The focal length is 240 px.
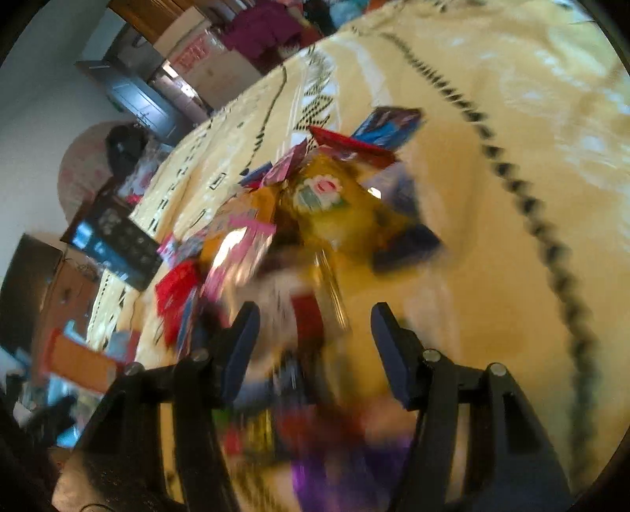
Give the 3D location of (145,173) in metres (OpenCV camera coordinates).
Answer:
(-1.406, -0.651, 1.635)

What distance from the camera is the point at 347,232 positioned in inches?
6.08

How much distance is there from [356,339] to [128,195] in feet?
7.35

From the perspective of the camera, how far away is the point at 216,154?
556 millimetres

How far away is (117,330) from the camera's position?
39.5 centimetres

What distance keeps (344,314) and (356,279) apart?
2.5 centimetres

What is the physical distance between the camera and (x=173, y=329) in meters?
0.25

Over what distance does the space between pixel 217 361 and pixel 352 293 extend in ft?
0.35

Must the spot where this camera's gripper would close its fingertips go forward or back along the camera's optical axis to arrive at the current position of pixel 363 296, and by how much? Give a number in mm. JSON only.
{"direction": "forward", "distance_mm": 24}

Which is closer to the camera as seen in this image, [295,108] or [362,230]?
[362,230]

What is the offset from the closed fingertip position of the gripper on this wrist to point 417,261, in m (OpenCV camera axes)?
(0.065, -0.029, 0.011)

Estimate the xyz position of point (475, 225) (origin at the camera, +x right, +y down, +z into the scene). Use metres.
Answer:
(0.103, -0.015, 0.126)

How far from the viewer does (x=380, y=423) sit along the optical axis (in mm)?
101

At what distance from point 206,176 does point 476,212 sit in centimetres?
52.8

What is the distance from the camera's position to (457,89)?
19.1 cm

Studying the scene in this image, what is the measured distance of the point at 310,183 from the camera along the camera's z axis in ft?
0.53

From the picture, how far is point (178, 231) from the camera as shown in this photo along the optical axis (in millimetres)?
435

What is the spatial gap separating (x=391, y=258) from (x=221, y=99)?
1672 millimetres

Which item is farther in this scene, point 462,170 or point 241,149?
point 241,149

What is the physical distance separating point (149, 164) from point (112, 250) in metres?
1.87

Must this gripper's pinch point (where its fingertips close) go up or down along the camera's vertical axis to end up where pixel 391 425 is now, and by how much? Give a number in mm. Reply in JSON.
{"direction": "down", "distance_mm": 56}

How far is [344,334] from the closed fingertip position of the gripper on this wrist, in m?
0.03

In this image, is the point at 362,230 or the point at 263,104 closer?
the point at 362,230

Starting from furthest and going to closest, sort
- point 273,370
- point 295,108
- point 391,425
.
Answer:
point 295,108
point 273,370
point 391,425

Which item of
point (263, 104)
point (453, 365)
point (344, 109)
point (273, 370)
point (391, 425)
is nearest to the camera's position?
point (453, 365)

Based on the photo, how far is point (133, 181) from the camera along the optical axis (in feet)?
5.29

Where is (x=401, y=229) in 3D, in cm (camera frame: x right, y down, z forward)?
(6.1, -1.4, 15.5)
